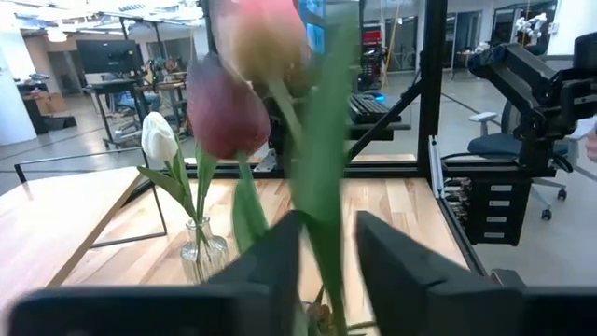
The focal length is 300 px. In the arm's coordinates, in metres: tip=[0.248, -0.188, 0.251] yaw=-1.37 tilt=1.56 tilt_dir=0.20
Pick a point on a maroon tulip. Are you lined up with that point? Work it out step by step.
Maroon tulip: at (229, 119)
Where the gripper would land if lowered straight down: (329, 223)
Gap right in the picture ≈ -0.041 m
Gap up in the picture ≈ 0.028 m
Picture right, in the arm's axes = (cos(yaw), sin(yaw)) = (cos(-1.37), sin(-1.37)) = (0.199, -0.980)
Picture up, in the arm's axes = (-sin(yaw), cos(yaw)) = (0.980, 0.199)
Move = gap right × picture right + gap up × picture up = -0.041 × (0.199, -0.980) + 0.028 × (0.980, 0.199) = (0.019, 0.046) m
Target = tip + move = (0.248, -0.188) + (0.019, 0.046) = (0.267, -0.142) m
Distance to move = √(0.019² + 0.046²) = 0.050 m
Lined up (within 0.02 m)? 0.050 ≥ 0.02, so no
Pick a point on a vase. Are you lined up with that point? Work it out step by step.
Vase: at (203, 256)
Where the gripper would land if lowered straight down: (329, 223)
Gap right in the picture ≈ -0.131 m
Gap up in the picture ≈ 0.230 m (measured parallel to the ground, though from here the point appears below the landing spot)
Picture right, in the arm's axes = (cos(yaw), sin(yaw)) = (cos(-1.37), sin(-1.37)) = (0.199, -0.980)
Picture up, in the arm's axes = (-sin(yaw), cos(yaw)) = (0.980, 0.199)
Move = gap right × picture right + gap up × picture up = -0.131 × (0.199, -0.980) + 0.230 × (0.980, 0.199) = (0.199, 0.174) m
Target = tip + move = (0.248, -0.188) + (0.199, 0.174) = (0.447, -0.014) m
Distance to move = √(0.199² + 0.174²) = 0.264 m
Lined up (within 0.02 m)? 0.264 ≥ 0.02, so no
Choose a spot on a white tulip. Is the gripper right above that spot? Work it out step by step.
White tulip: at (159, 140)
Where the gripper would land if lowered straight down: (329, 223)
Gap right in the picture ≈ -0.146 m
Gap up in the picture ≈ 0.185 m
Picture right, in the arm's axes = (cos(yaw), sin(yaw)) = (cos(-1.37), sin(-1.37)) = (0.199, -0.980)
Picture up, in the arm's axes = (-sin(yaw), cos(yaw)) = (0.980, 0.199)
Move = gap right × picture right + gap up × picture up = -0.146 × (0.199, -0.980) + 0.185 × (0.980, 0.199) = (0.152, 0.180) m
Target = tip + move = (0.248, -0.188) + (0.152, 0.180) = (0.400, -0.008) m
Distance to move = √(0.152² + 0.180²) = 0.236 m
Lined up (within 0.02 m)? 0.236 ≥ 0.02, so no
